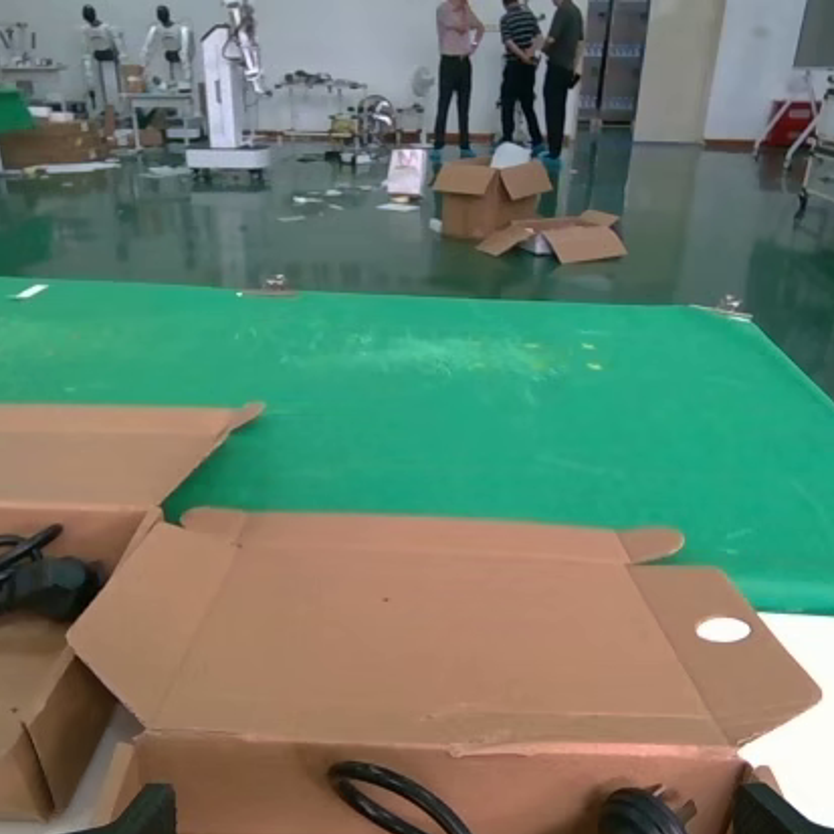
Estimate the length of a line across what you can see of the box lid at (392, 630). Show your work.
Actual size ~ 31.2 cm
Endpoints: (84, 617), (782, 648)
Size in the image = sqrt((782 - 84)**2 + (648 - 617)**2) = 699 px
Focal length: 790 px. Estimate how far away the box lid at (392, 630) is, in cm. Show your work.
Depth = focal length * actual size / size in the image = 790 * 31.2 / 699 = 35.3 cm
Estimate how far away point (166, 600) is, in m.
0.38
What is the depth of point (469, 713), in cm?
32.3
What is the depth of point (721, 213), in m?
4.58
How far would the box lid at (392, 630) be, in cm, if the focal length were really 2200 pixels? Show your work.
Depth = focal length * actual size / size in the image = 2200 * 31.2 / 699 = 98.2 cm
